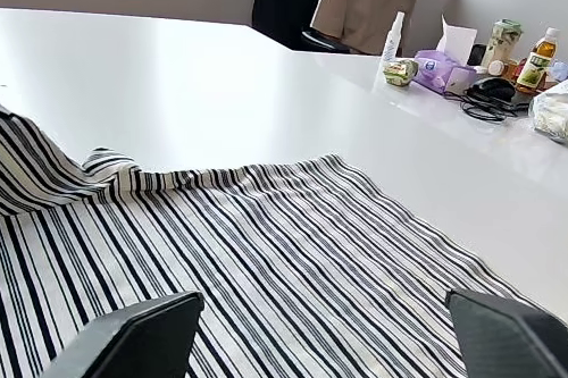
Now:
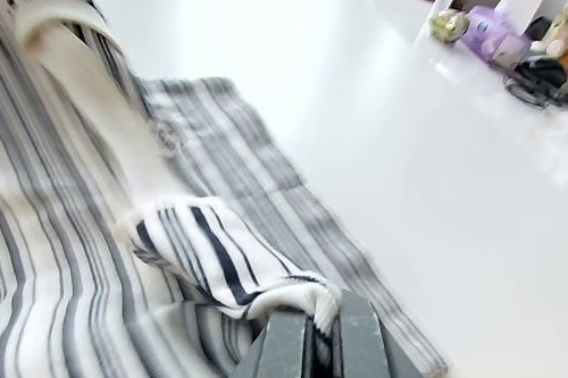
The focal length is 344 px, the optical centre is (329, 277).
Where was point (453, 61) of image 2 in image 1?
[412, 99]
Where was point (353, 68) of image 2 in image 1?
[333, 125]
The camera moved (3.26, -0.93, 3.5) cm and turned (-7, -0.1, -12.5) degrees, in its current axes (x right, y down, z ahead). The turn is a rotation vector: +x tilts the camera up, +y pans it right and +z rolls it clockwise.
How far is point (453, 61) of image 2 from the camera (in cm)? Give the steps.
Same point in image 1: (412, 99)
Lens distortion: small
Without the rotation = (412, 99) rotated by (7, 0.1, 12.5) degrees = (463, 67)
Disparity in x = 463 − 453 = 10 px
Pixels from centre = 463 − 329 = 134 px
Depth = (focal length × move right − pixels from centre × move ahead) / disparity = (344 × 3.26 − 134 × 3.5) / 10 = (1121.44 − 469) / 10 = 652.44 / 10 = 65.2 cm
